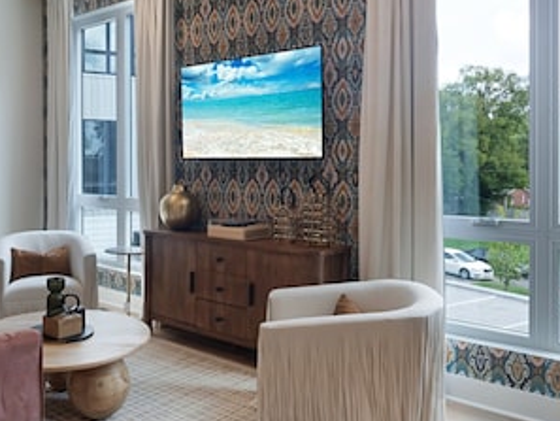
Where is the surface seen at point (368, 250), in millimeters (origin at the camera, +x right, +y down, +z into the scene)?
(457, 209, 3383)

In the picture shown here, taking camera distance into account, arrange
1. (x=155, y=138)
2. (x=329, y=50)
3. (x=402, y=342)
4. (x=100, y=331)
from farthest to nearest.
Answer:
(x=155, y=138), (x=329, y=50), (x=100, y=331), (x=402, y=342)

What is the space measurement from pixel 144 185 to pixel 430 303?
2.60m

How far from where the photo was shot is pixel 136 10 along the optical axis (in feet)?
14.6

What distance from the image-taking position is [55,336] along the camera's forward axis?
8.64ft

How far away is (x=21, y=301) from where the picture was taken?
354cm

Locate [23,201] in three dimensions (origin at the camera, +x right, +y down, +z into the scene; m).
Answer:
(-2.49, -0.09, 5.40)

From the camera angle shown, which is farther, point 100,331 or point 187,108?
point 187,108

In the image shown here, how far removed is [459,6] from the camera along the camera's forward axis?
335cm

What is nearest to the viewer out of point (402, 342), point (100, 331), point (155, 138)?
point (402, 342)

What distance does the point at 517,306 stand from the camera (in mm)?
3264

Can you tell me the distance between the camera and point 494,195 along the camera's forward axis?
3271 mm

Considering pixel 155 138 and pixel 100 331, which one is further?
pixel 155 138

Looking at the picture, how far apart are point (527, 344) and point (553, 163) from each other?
894 mm

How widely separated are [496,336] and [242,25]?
95.8 inches

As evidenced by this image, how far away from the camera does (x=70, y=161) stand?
5169mm

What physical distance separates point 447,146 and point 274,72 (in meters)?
1.15

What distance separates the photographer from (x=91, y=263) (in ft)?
13.0

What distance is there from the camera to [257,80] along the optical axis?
3.89m

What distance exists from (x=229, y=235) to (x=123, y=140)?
1.77 m

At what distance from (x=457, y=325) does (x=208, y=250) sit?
1468 mm

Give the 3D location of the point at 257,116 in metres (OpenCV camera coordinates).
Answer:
(-0.16, -0.63, 3.91)

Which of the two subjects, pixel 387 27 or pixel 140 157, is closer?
pixel 387 27
